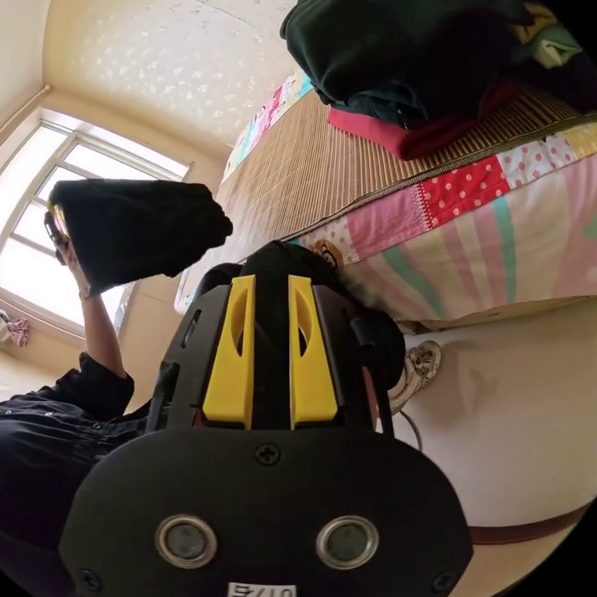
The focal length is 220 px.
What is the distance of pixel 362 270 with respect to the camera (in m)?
0.336

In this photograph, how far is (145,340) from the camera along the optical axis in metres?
1.395

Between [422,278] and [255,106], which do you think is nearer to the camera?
[422,278]

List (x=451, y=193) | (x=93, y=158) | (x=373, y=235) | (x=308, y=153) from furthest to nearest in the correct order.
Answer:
(x=93, y=158), (x=308, y=153), (x=373, y=235), (x=451, y=193)

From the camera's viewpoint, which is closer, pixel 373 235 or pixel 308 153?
pixel 373 235

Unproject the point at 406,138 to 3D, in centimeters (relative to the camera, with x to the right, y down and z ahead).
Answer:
(13.6, -18.4, 20.5)

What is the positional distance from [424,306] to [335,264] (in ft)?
0.684

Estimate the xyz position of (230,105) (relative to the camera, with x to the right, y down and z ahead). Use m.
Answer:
(-0.521, -1.631, 1.349)

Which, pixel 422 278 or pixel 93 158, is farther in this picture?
pixel 93 158

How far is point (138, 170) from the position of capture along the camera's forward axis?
157.1 centimetres

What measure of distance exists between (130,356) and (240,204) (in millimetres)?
1423

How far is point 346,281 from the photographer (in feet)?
1.260

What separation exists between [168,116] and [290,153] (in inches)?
75.46

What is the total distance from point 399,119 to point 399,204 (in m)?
0.103

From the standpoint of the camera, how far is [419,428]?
0.609m

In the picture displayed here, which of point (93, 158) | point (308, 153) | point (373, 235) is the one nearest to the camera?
point (373, 235)

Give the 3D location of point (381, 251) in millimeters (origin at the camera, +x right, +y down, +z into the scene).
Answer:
(115, -63, 288)

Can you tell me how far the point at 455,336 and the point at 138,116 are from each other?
9.521 ft

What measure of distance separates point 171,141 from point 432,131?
2.420 meters

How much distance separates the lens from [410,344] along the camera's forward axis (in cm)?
72.4

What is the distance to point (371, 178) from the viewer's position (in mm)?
284

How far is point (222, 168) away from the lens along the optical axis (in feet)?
6.342

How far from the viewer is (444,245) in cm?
23.4
